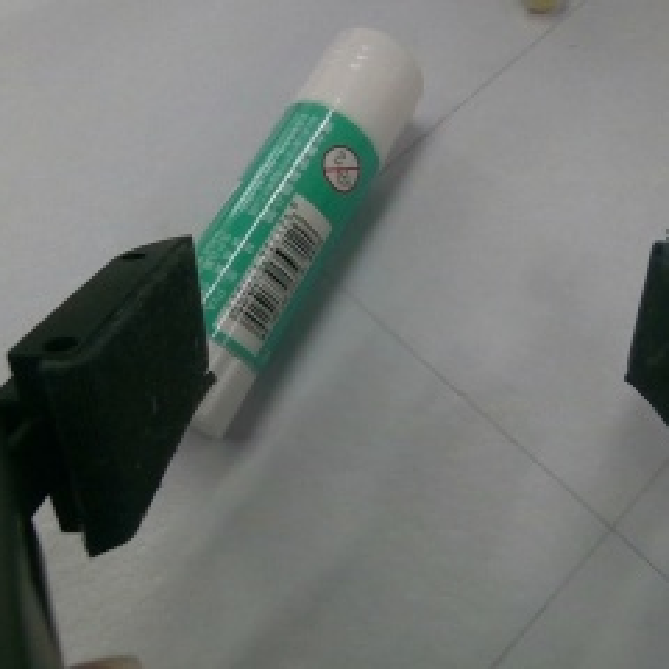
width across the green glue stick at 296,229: 2.3 cm.
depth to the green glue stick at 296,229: 12.3 cm.
